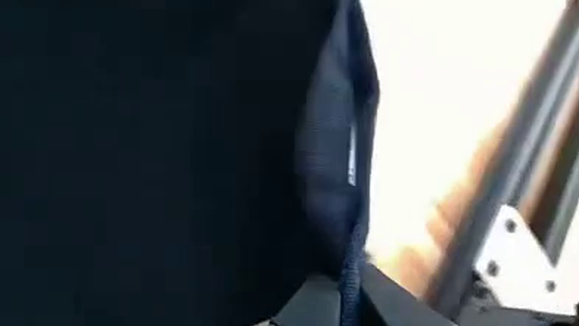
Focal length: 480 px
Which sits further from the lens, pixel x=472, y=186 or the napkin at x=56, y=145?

Comparing pixel x=472, y=186 and the napkin at x=56, y=145, the more distant object is pixel x=472, y=186.

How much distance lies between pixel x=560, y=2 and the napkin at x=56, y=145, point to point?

The 3D distance between pixel x=560, y=2 and the napkin at x=56, y=145 comes to 15.7 inches.

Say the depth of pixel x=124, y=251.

The depth of pixel x=124, y=251 is 6.7 inches.

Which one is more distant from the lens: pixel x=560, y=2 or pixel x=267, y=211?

Depth comparison of pixel x=560, y=2 and pixel x=267, y=211: the farther is pixel x=560, y=2.

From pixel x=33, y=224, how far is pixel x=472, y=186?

The direct distance between pixel x=33, y=224 and pixel x=472, y=186 works out to 9.4 inches.

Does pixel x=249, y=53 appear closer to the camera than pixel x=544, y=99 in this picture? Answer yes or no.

Yes.

